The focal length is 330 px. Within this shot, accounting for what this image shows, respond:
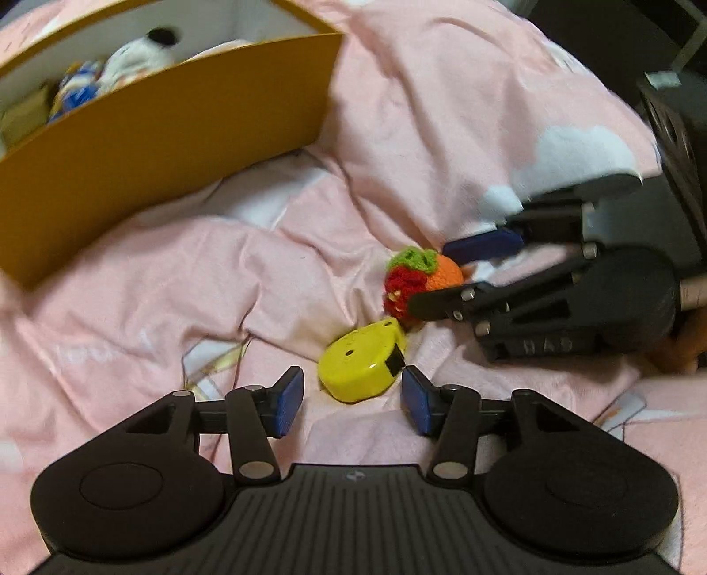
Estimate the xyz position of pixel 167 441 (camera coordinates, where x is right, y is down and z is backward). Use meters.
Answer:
(-0.044, 0.034, -0.062)

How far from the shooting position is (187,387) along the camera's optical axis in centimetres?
17.2

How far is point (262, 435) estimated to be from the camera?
7.4 cm

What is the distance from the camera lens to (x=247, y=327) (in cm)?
19.9

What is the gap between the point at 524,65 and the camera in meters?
0.190

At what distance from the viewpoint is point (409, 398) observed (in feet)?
0.380

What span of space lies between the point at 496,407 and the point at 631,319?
0.057 meters

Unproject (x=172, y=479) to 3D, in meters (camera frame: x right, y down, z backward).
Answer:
(-0.036, 0.037, -0.051)

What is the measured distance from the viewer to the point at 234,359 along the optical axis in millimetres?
193

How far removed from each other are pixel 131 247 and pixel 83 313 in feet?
0.189

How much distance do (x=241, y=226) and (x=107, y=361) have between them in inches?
5.16

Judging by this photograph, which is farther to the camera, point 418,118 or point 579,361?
point 418,118

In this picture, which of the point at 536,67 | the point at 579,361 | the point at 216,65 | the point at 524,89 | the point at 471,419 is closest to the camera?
the point at 471,419

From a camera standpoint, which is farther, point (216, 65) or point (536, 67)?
point (536, 67)

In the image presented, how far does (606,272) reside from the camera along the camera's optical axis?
102 mm

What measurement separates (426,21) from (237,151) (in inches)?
8.28

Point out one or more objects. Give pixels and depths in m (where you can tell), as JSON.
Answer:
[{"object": "fruit", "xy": [415, 274], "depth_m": 0.194}, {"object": "yellow tape measure", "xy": [360, 364]}]

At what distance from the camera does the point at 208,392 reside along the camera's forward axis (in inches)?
6.95
